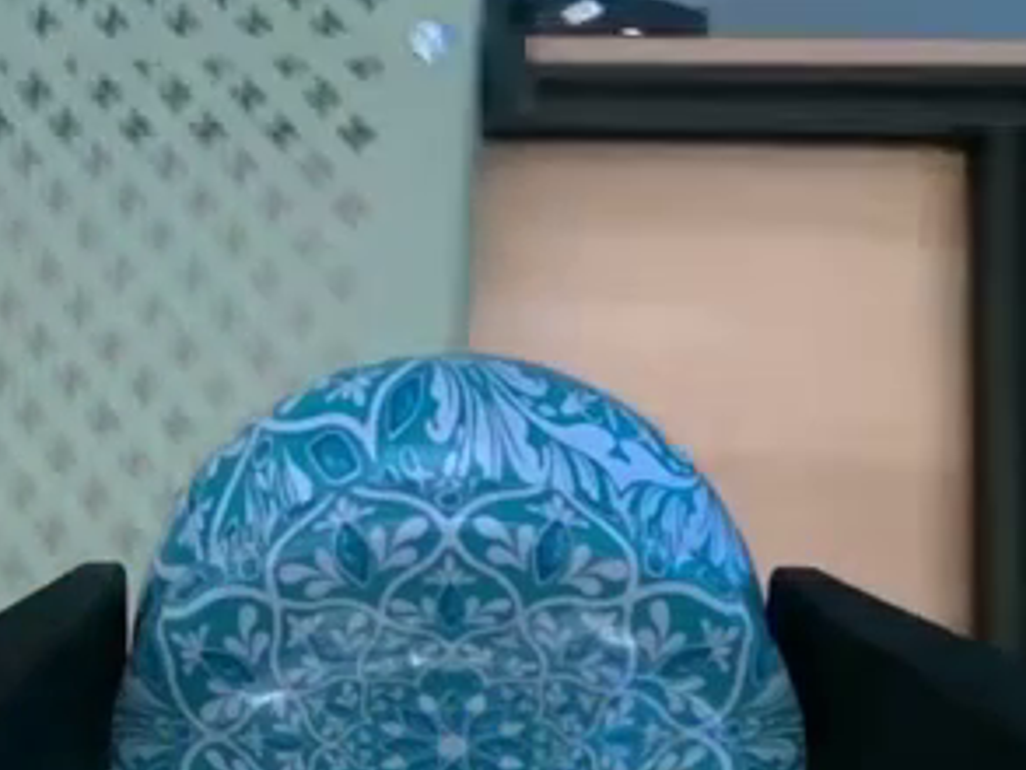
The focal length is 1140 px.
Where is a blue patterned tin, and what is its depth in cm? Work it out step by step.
Location: (456, 673)
Edges: (127, 675), (789, 675)
Span in pixels = 789 - 127 = 662 px
Actual span ≈ 5.5 cm
Distance from the camera = focal length · actual span / span in pixels = 1140 · 5.5 / 662 = 9.5 cm
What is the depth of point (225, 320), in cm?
23.4
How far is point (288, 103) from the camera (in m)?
0.239
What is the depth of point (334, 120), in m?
0.238
